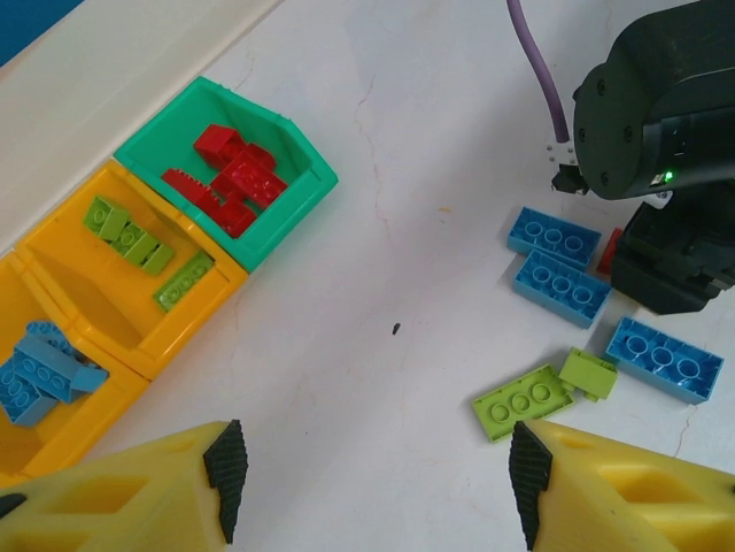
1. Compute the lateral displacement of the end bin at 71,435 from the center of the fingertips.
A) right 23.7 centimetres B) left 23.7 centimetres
B)
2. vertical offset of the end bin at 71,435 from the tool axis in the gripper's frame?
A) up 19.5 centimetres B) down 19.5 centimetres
B)
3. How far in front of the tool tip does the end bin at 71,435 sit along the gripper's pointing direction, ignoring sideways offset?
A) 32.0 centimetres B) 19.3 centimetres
B)
